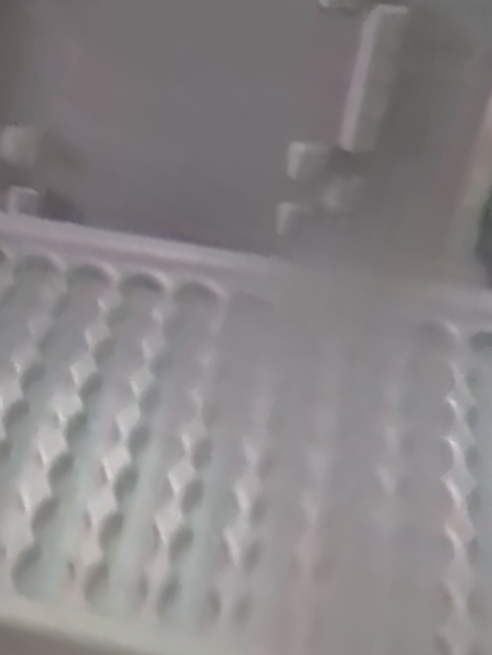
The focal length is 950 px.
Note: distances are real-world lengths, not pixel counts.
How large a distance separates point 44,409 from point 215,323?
4.84 inches

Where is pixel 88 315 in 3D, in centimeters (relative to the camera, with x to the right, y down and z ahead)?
(-9.8, -0.8, 58.8)

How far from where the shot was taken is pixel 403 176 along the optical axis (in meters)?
0.650

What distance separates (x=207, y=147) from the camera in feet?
2.174

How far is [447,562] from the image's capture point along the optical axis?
48.5 centimetres

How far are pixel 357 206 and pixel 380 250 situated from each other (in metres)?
0.037

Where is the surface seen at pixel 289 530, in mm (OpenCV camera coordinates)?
(21, 103, 489)

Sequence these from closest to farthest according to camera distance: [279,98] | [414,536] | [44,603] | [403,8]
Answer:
[44,603] → [414,536] → [403,8] → [279,98]

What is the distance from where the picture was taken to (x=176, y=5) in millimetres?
580

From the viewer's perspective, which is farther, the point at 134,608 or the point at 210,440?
the point at 210,440

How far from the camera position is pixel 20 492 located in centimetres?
49.4

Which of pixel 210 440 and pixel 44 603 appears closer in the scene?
pixel 44 603

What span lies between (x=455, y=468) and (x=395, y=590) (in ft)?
0.292

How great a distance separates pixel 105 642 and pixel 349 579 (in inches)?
4.99

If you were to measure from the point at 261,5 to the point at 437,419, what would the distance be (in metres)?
0.266

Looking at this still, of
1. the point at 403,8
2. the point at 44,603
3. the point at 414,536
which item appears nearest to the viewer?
the point at 44,603

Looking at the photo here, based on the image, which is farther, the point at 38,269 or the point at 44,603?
the point at 38,269

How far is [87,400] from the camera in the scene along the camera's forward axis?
1.775 ft

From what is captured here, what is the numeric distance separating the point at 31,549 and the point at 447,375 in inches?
10.32

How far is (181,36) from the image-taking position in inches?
23.56

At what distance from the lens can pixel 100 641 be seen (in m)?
0.426

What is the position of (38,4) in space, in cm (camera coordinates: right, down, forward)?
(-12.4, -19.3, 55.9)

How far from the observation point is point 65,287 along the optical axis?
0.608 m
